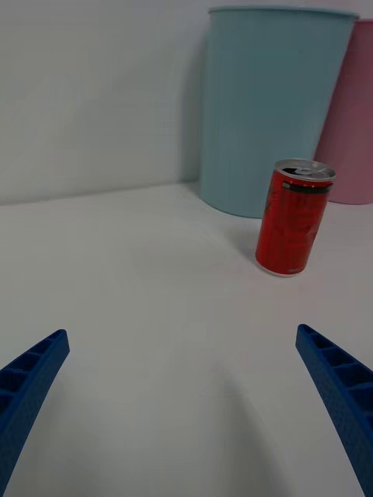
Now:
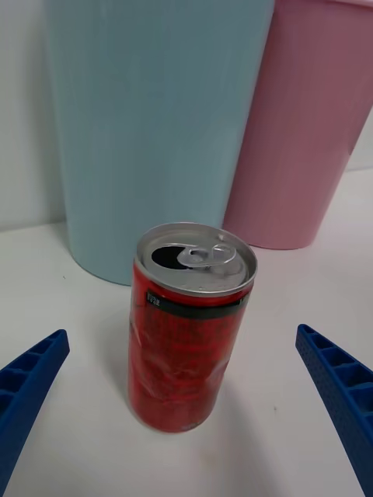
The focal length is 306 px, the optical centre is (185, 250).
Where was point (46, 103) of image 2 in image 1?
[191, 99]
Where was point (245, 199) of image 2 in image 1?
hidden
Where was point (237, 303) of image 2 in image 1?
[326, 187]
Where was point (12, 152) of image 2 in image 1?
[168, 132]
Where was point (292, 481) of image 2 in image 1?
[351, 295]
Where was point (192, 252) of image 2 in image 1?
[302, 170]
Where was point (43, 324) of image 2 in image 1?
[197, 230]
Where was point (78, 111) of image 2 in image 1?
[227, 102]
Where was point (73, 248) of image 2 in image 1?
[204, 193]
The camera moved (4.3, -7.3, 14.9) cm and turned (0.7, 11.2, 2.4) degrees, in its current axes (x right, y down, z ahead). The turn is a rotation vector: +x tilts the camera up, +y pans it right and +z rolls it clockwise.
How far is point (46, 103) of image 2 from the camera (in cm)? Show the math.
Match in image 1: (191, 99)
Lens distortion: small
With the camera's turn undone = (191, 99) rotated by (-0.7, -11.2, -2.4) degrees = (124, 102)
Parallax in x = 124 − 46 = 78 px
Pixels from centre = 124 − 185 = -61 px
Depth = (focal length × move right − pixels from centre × move ahead) / parallax = (306 × 4.3 − (-61) × 14.9) / 78 = (1315.8 − (-908.9)) / 78 = 2224.7 / 78 = 28.5 cm
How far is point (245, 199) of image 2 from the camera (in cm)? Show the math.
Match in image 1: hidden, so can't triangulate
Estimated depth ≈ 32.9 cm
